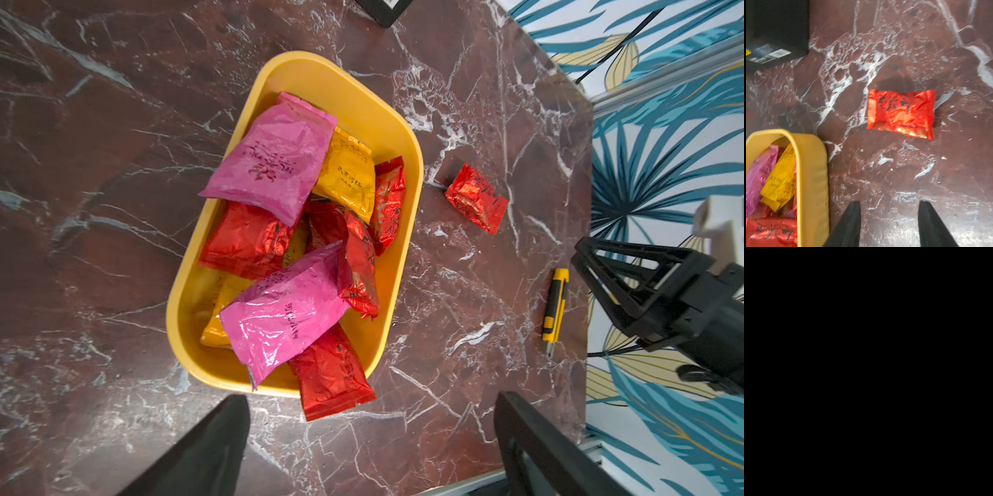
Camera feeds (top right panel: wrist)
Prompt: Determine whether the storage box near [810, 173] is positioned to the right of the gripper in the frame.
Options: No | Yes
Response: No

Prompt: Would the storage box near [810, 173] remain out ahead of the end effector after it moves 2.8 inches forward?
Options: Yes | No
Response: Yes

